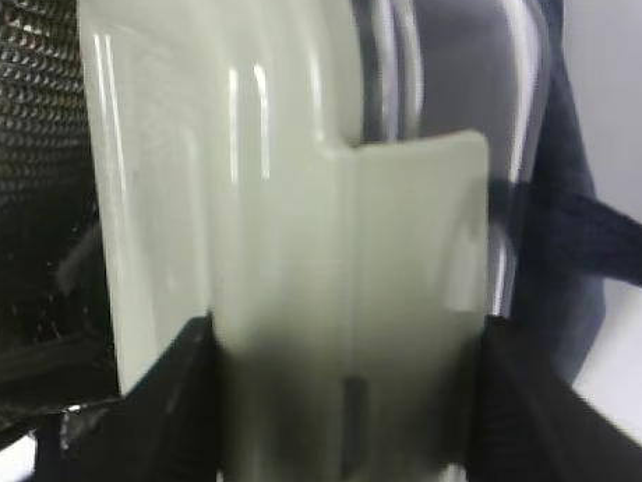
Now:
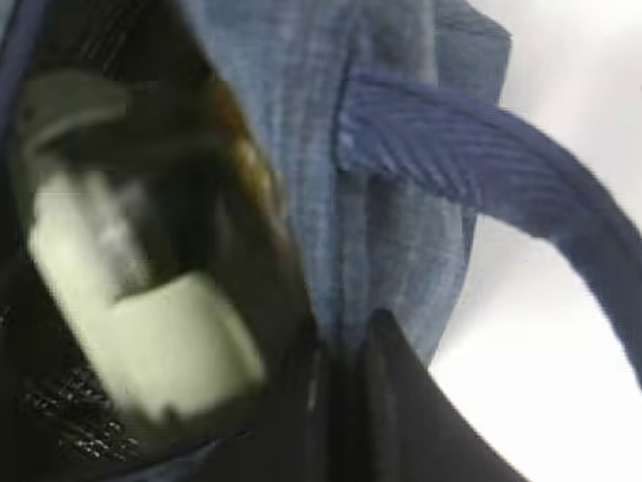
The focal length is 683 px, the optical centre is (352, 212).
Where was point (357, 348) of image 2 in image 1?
on the gripper
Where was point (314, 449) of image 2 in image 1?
on the gripper
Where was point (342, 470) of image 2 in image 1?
on the gripper
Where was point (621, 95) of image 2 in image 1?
out of view
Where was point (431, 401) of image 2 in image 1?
on the gripper
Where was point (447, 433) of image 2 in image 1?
on the gripper
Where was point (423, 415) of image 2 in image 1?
on the gripper
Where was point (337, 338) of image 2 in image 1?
on the gripper
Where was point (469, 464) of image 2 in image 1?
on the gripper
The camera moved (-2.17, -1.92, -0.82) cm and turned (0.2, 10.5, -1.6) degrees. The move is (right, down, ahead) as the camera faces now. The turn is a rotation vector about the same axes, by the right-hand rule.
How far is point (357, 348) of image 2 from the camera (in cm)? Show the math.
Same point in image 1: it moves with the camera, so can't triangulate
Depth by eye: about 10.4 cm
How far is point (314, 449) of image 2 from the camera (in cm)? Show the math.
Same point in image 1: it moves with the camera, so can't triangulate
Depth by eye: about 7.7 cm
